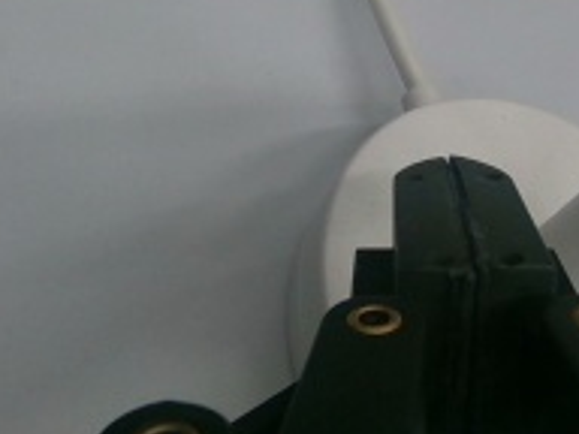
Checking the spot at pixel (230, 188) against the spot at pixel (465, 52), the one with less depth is the spot at pixel (230, 188).
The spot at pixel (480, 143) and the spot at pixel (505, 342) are 84 mm apart.
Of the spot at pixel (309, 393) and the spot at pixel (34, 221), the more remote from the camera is the spot at pixel (34, 221).
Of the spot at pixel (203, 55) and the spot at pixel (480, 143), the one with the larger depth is the spot at pixel (203, 55).
